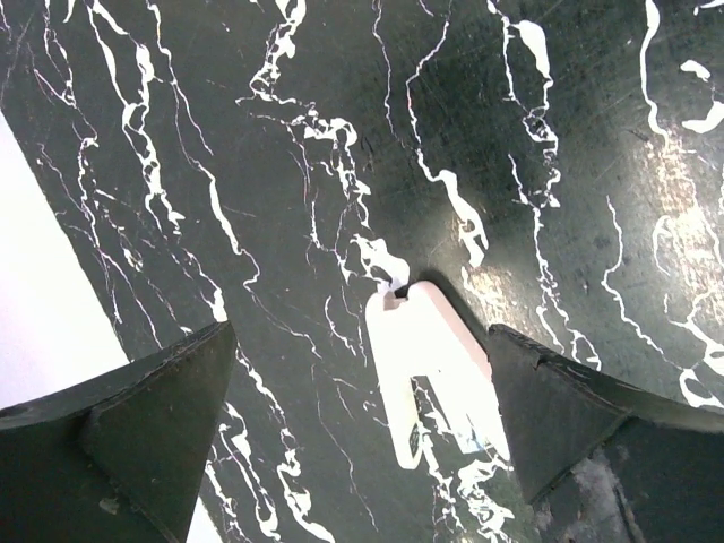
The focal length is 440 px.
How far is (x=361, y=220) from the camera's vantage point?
0.249 meters

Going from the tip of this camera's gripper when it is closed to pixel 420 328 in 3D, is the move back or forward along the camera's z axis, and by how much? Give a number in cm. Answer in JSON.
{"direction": "forward", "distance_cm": 7.6}

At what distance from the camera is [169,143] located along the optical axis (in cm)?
28.0

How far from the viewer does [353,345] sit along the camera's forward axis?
0.274 meters

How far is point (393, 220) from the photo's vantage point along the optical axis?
0.794ft

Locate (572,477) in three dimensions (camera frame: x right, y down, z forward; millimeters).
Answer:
(42, 41, 88)

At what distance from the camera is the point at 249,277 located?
0.287 meters

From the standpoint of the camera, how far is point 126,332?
13.59 inches

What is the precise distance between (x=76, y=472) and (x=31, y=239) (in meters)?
0.363

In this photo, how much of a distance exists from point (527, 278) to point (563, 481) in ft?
0.479

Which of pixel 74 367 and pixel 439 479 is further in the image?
pixel 74 367

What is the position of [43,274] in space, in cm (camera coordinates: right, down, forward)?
(-25.9, -0.1, 35.4)

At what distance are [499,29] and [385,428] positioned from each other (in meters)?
0.232

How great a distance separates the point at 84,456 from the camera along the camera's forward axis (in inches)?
2.77

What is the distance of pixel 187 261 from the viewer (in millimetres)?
302

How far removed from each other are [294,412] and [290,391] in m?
0.016

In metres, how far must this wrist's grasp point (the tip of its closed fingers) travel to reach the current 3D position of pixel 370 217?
0.110

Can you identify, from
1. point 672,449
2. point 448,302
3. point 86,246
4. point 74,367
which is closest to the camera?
point 672,449

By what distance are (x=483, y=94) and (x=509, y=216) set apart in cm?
6.0

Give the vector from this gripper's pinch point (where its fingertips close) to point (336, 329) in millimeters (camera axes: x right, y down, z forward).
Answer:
(-15, 14, 126)

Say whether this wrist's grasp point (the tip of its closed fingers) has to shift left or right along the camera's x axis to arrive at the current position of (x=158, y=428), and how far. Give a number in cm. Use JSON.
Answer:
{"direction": "left", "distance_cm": 4.3}

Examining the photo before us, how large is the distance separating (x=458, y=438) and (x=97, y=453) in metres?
0.229

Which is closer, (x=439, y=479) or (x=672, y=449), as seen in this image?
(x=672, y=449)

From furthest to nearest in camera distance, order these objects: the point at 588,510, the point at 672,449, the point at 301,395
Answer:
the point at 301,395
the point at 588,510
the point at 672,449

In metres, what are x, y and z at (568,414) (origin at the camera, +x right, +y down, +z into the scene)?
(0.042, 0.029, 0.090)

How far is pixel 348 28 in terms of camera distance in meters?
0.222

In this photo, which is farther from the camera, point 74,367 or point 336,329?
point 74,367
